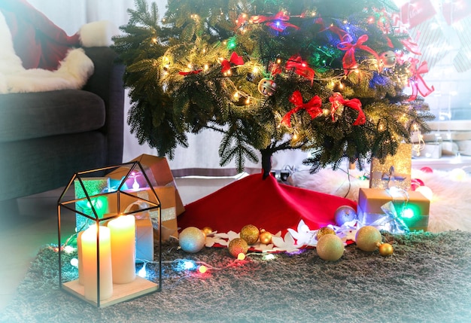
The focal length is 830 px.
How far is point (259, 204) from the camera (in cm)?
226.0
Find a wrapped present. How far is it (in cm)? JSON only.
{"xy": [402, 208], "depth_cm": 218.8}
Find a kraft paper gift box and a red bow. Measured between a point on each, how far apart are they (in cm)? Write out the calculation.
Kraft paper gift box: at (150, 217), depth ≈ 200.1 cm
Red bow: at (275, 21), depth ≈ 204.0 cm
Difference in the image plane ≈ 57.1 cm
Depth difference = 204.0 - 200.1 = 3.9 cm
Total distance = √(difference in the image plane² + depth difference²) = √(57.1² + 3.9²) = 57.2 cm
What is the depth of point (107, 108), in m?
2.57
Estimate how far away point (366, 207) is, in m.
2.18
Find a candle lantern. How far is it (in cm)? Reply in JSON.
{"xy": [107, 235], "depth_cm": 168.8}
